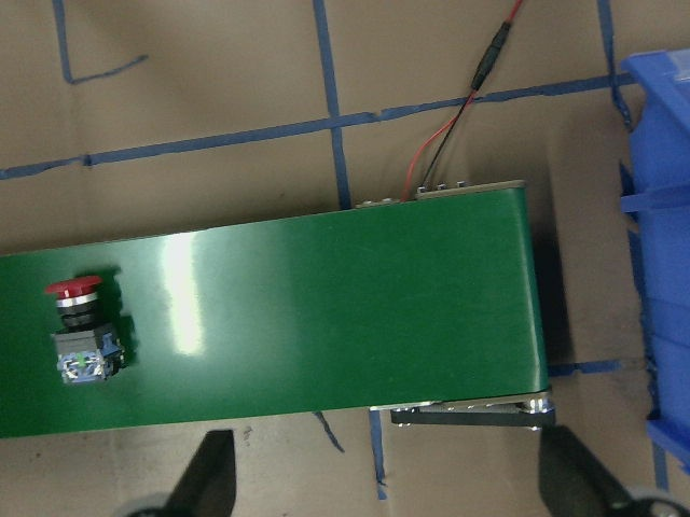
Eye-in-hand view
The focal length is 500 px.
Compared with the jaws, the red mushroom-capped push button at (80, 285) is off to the left.
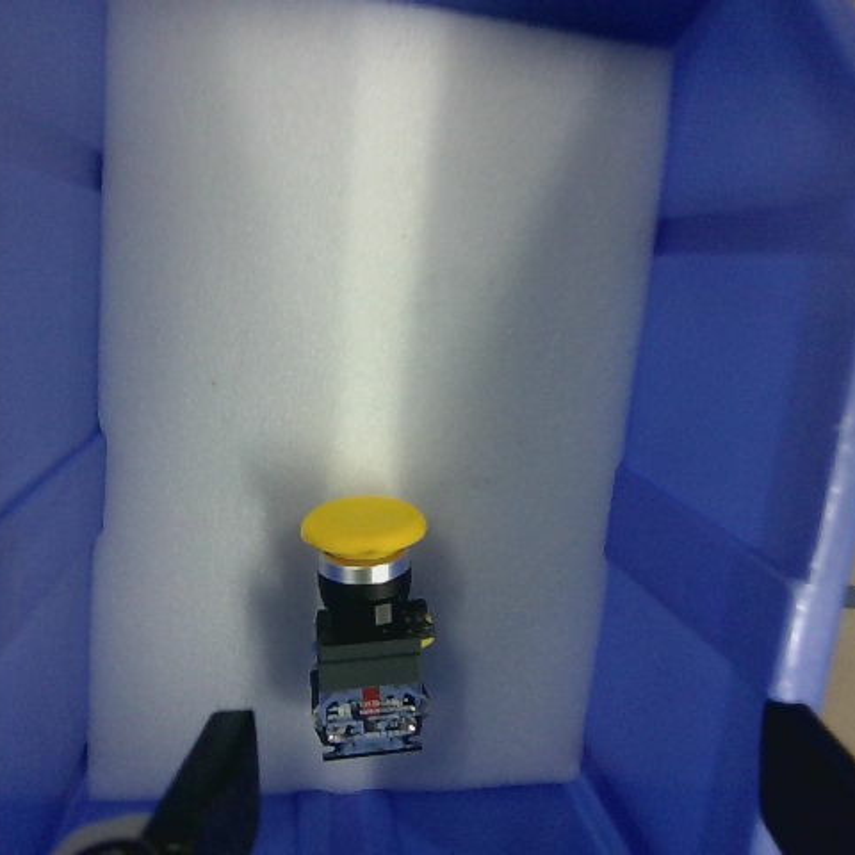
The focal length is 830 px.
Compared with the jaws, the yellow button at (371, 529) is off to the left.
